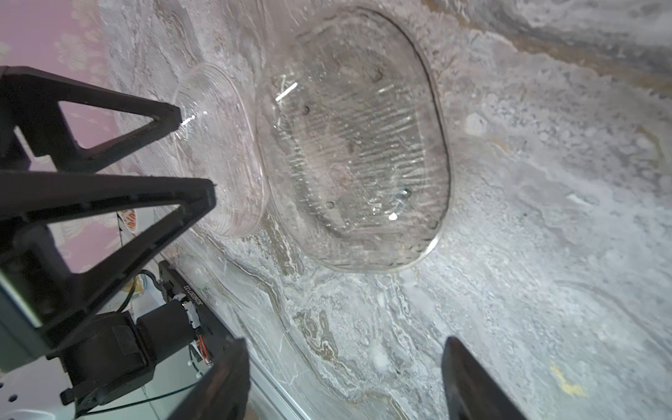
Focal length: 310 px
- Depth reading at the surface at (x=468, y=87)?
a) 9.6 inches
b) 5.6 inches
- b)
- Estimate the distance from the camera to the surface at (x=645, y=359).
a) 9.7 inches
b) 2.8 inches
c) 5.2 inches
- c)
- How far does the surface at (x=5, y=303) lie from the point of view of this shot?
a) 7.5 inches
b) 1.2 inches
c) 2.2 inches
d) 4.1 inches
- d)
- What's the camera depth reading for the surface at (x=547, y=71)?
a) 7.5 inches
b) 4.8 inches
- b)
- For the log: distance between the surface at (x=615, y=312) and the surface at (x=468, y=87)?
a) 7.4 inches
b) 4.4 inches
- b)
- Who's closer to the camera, the surface at (x=641, y=97) or the surface at (x=615, y=312)?
a) the surface at (x=641, y=97)
b) the surface at (x=615, y=312)
- a)
